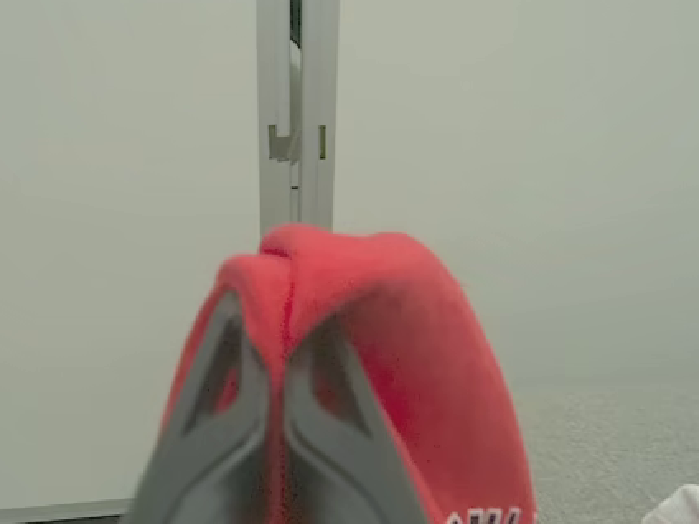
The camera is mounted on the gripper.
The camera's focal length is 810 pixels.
Out of pixel (589, 78) and pixel (595, 401), closest to the camera is pixel (595, 401).
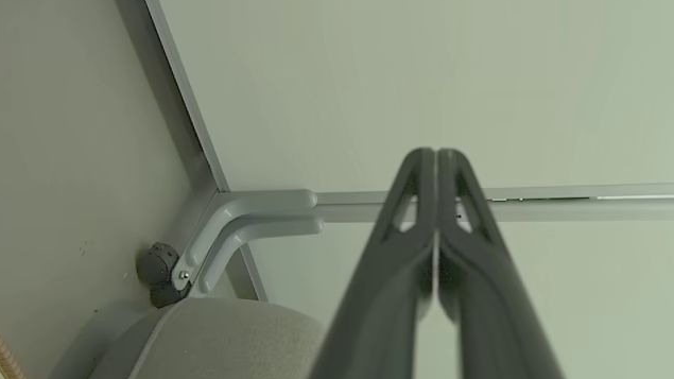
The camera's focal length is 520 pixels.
Out of pixel (329, 281) and pixel (580, 250), closest to the camera is pixel (580, 250).
